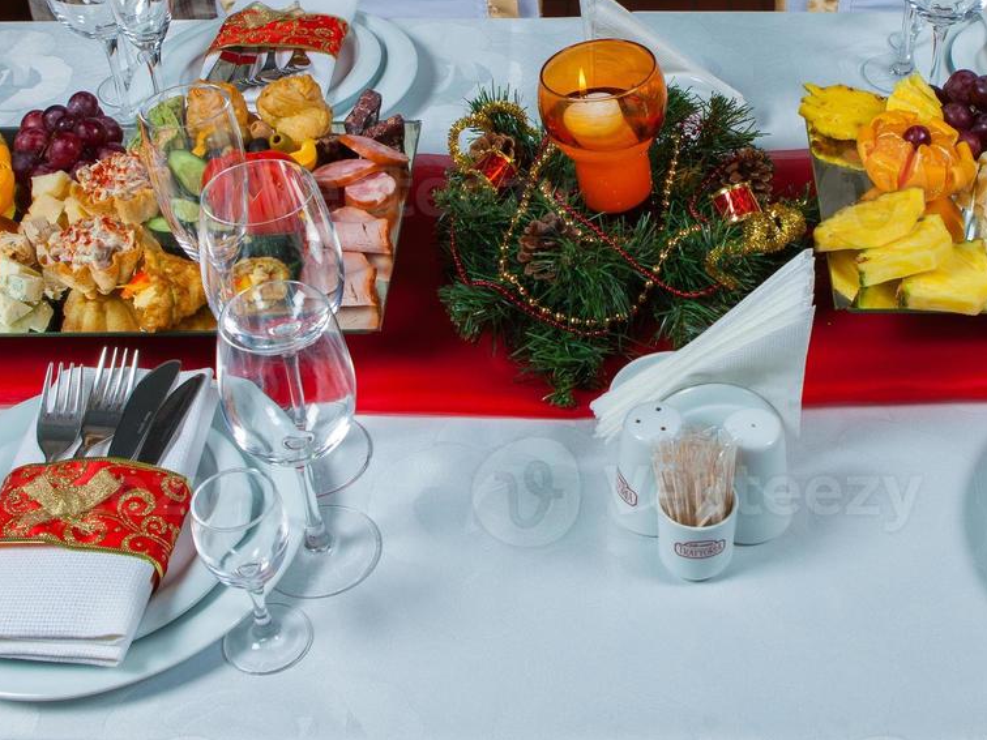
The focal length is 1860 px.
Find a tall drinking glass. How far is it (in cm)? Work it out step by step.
Pixel: (295, 418)
Edges: (264, 285), (340, 593)
Size in the image = sqrt((340 - 264)^2 + (593 - 285)^2) = 317 px
Real size: about 19.9 cm
Distance = focal length * real size / size in the image = 1860 * 19.9 / 317 = 116.8 cm
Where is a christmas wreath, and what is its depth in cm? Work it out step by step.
Pixel: (603, 257)
Edges: (445, 265), (800, 208)
Size in the image = sqrt((800 - 445)^2 + (265 - 208)^2) = 360 px
Real size: about 25.9 cm
Distance = focal length * real size / size in the image = 1860 * 25.9 / 360 = 133.8 cm
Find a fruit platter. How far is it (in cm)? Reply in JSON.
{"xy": [95, 214], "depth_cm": 136.9}
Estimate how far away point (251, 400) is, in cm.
115.2
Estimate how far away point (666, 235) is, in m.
1.343
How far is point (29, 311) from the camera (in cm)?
132.3
